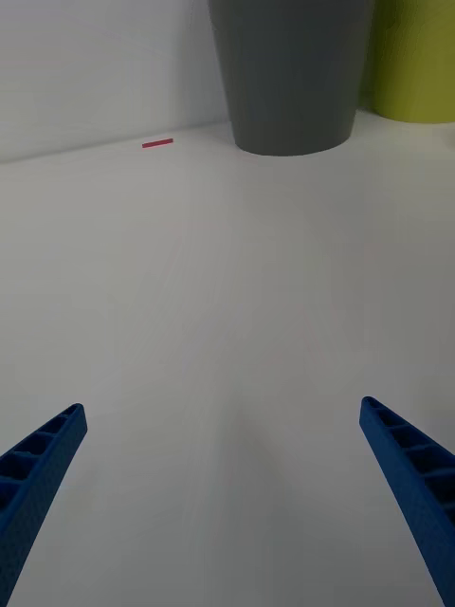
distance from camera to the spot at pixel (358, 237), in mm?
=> 316 millimeters
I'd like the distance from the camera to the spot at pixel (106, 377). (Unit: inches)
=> 9 inches
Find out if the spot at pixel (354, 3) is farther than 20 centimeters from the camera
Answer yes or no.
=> yes
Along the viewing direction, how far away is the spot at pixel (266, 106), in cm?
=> 43 centimeters
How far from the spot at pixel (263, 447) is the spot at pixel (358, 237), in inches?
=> 8 inches
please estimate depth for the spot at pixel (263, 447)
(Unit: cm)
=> 19 centimeters
